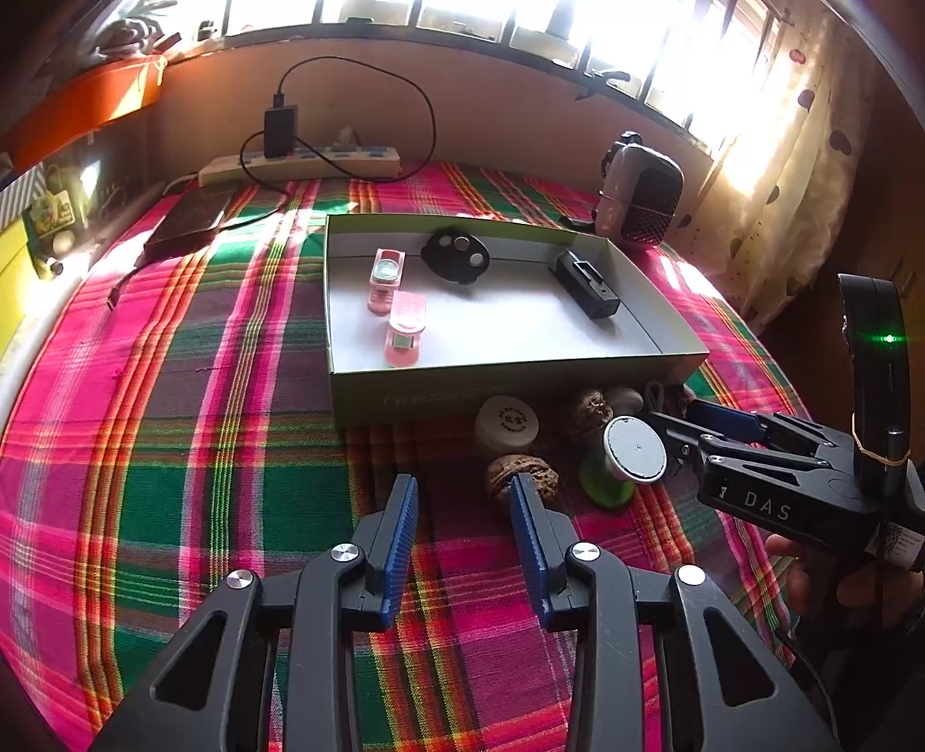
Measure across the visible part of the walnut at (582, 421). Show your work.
True span ≈ 2.5 cm
Endpoints: (565, 433), (608, 404)
Apparent span = sqrt((608 - 565)^2 + (433 - 404)^2) = 52 px
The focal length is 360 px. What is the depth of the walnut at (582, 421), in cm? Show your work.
Distance = focal length * true span / apparent span = 360 * 2.5 / 52 = 17.3 cm
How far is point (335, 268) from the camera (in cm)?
22.0
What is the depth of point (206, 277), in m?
0.194
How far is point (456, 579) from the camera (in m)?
0.120
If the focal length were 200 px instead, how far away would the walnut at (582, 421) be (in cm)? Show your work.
Distance = focal length * true span / apparent span = 200 * 2.5 / 52 = 9.6 cm
